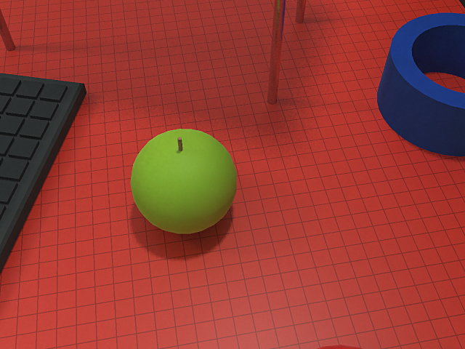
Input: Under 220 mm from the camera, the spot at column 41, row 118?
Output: No.
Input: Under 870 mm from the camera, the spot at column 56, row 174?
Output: Yes.
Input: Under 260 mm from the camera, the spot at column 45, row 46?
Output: No.
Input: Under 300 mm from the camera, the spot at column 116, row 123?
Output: No.
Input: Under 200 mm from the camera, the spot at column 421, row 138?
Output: No.
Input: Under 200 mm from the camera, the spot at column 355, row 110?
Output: No.
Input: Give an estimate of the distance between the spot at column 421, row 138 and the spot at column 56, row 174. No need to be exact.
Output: About 266 mm.
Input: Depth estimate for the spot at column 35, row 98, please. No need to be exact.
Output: Somewhere near 418 mm.
